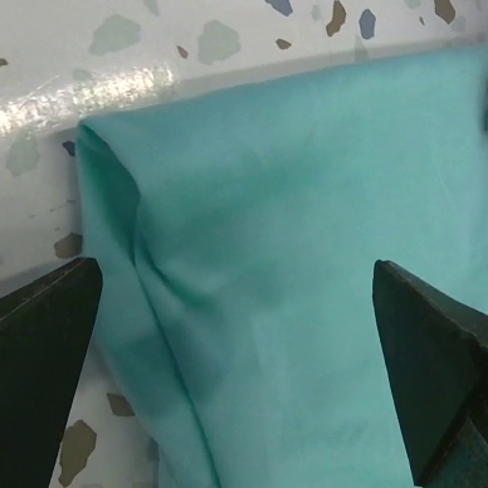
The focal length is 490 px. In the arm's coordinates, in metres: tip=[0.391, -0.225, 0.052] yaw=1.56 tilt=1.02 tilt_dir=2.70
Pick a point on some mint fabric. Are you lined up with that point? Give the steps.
Mint fabric: pixel (244, 208)
Going straight down, the gripper lands at: (200, 264)
Offset right in the picture ~ 0.016 m
Offset up in the picture ~ 0.019 m
Picture right, in the arm's axes = (cos(yaw), sin(yaw)) = (cos(1.56), sin(1.56)) = (0.011, 1.000)
Picture up, in the arm's axes = (-sin(yaw), cos(yaw)) = (-1.000, 0.011)
Move = offset right * picture right + offset up * picture up = 0.016 * (0.011, 1.000) + 0.019 * (-1.000, 0.011) = (-0.019, 0.016) m
Target = tip + move = (0.391, -0.225) + (-0.019, 0.016) = (0.372, -0.209) m
Length of the move = sqrt((-0.019)**2 + 0.016**2) = 0.025 m
Lined up (within 0.02 m)? 0.025 >= 0.02, so no
